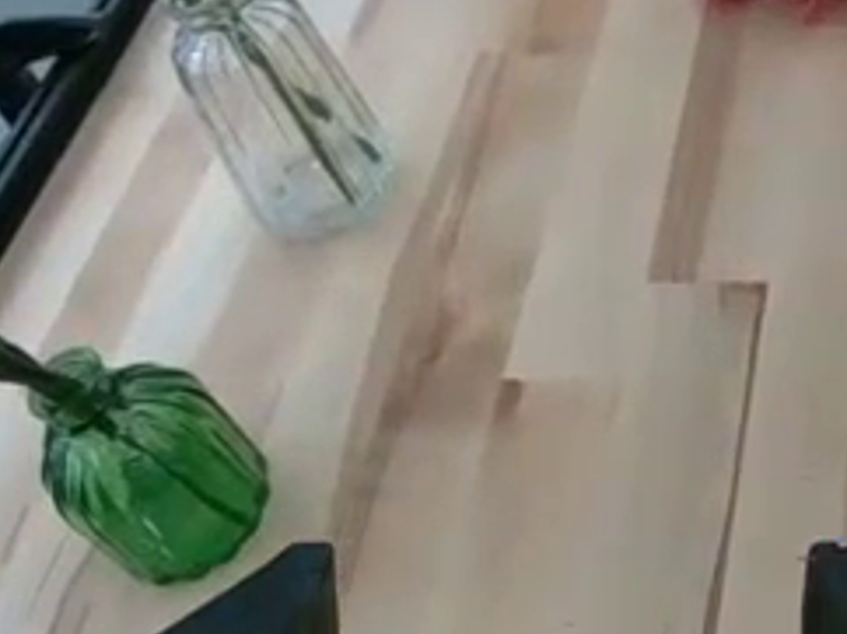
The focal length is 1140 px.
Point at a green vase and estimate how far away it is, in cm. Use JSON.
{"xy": [155, 471], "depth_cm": 36.6}
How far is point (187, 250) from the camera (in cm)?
49.8
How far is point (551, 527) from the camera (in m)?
0.361
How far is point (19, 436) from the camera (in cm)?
46.5
